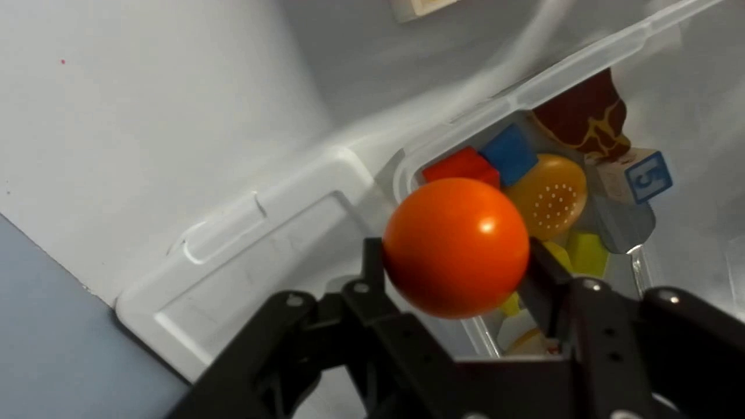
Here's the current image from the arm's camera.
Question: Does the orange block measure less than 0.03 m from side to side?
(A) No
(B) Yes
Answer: A

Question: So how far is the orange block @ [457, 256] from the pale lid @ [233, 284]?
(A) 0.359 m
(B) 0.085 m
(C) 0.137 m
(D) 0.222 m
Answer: D

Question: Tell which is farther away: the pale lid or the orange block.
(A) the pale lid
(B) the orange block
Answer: A

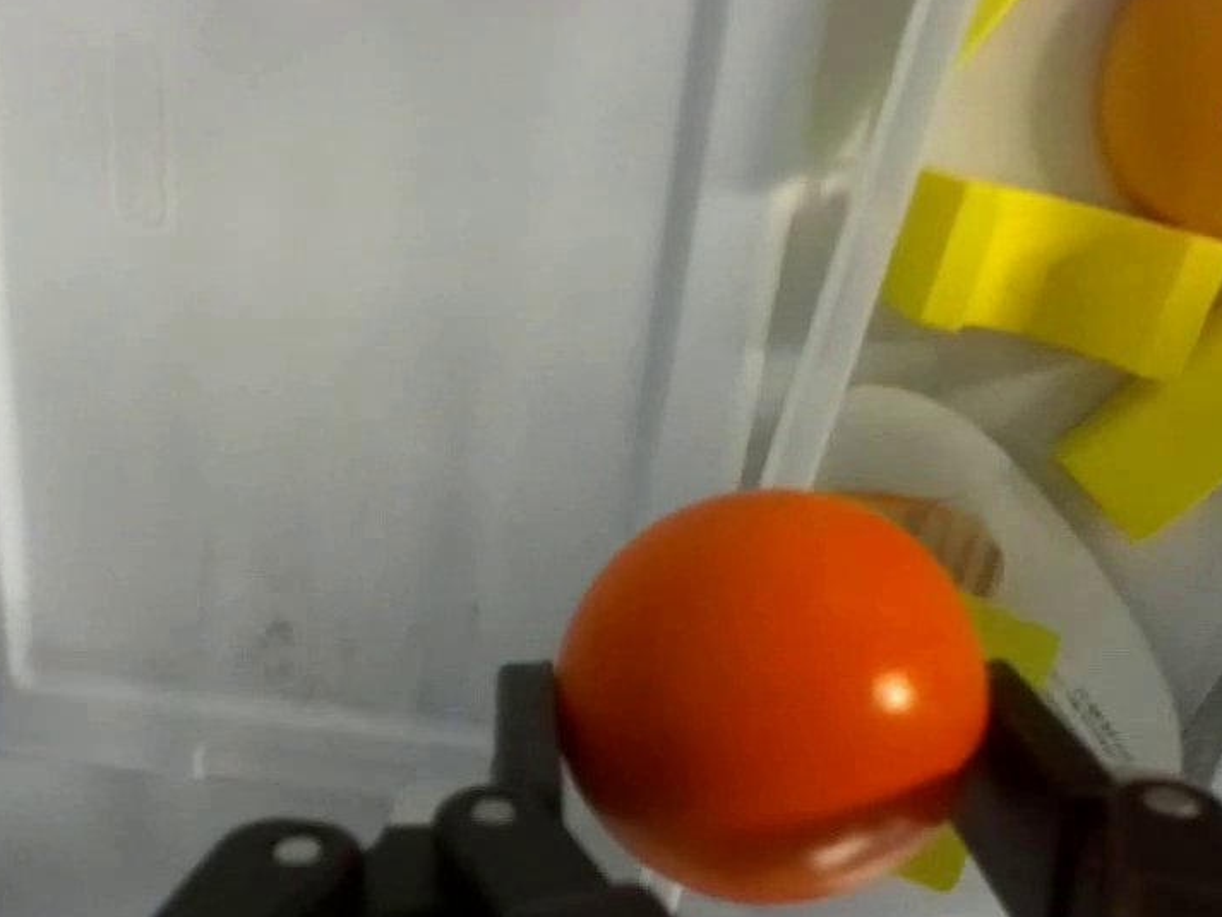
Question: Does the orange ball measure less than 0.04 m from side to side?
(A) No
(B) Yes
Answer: A

